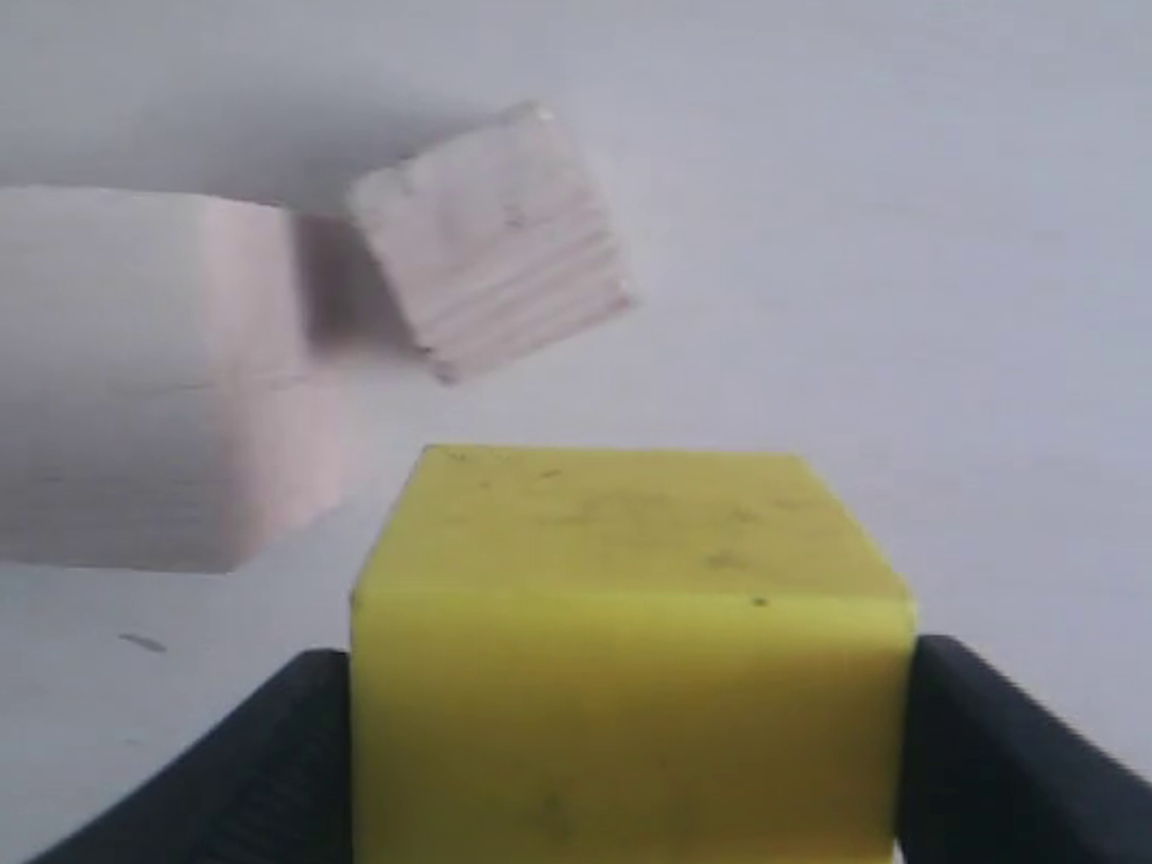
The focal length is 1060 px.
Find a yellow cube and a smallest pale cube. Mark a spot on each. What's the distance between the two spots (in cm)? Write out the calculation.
Yellow cube: at (632, 657), depth ≈ 10.4 cm
Smallest pale cube: at (489, 232), depth ≈ 23.6 cm
Difference in the image plane ≈ 7.2 cm
Depth difference = 23.6 - 10.4 = 13.2 cm
Distance = √(difference in the image plane² + depth difference²) = √(7.2² + 13.2²) = 15.0 cm
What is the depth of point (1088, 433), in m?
0.28
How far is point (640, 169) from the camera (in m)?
0.28
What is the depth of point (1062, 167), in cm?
27.0
